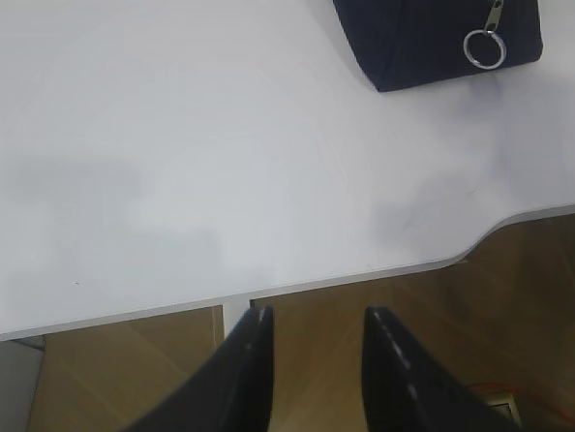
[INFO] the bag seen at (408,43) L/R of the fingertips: right
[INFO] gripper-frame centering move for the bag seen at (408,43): right by 0.067 m; up by 0.069 m
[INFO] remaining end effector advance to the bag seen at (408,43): 0.271 m
